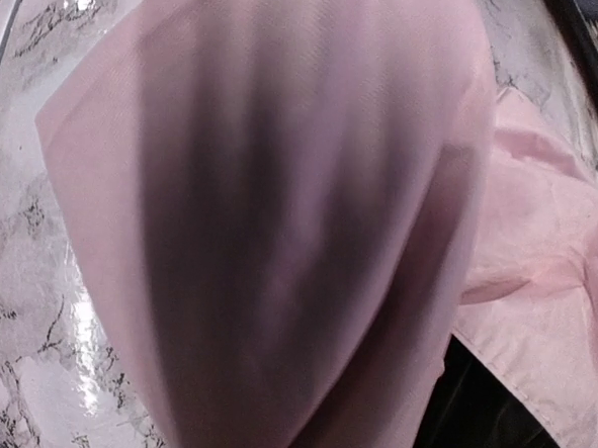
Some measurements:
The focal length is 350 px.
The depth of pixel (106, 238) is 8.8 cm.
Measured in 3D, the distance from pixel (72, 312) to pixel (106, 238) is 2.6 cm.
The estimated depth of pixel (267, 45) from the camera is 10.0 cm.
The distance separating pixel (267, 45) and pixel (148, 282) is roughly 8.0 cm.
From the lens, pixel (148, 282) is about 9.1 cm away.
